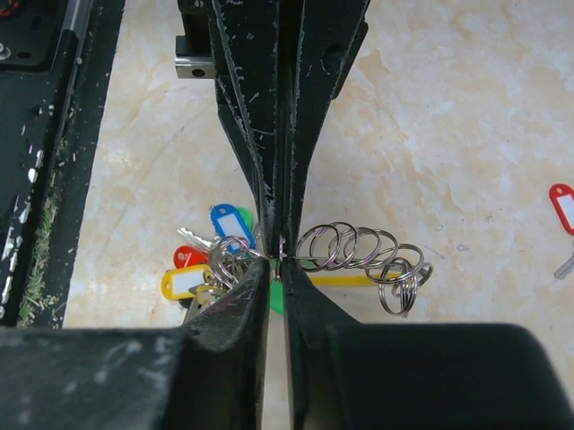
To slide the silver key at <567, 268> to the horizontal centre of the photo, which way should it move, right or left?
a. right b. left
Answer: b
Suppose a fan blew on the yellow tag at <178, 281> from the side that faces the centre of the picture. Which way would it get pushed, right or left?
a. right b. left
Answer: b
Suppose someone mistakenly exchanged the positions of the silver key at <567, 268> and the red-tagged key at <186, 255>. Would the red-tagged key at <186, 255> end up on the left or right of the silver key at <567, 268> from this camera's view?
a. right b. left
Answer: a
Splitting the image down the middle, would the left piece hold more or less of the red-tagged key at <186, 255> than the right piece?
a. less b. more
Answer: b
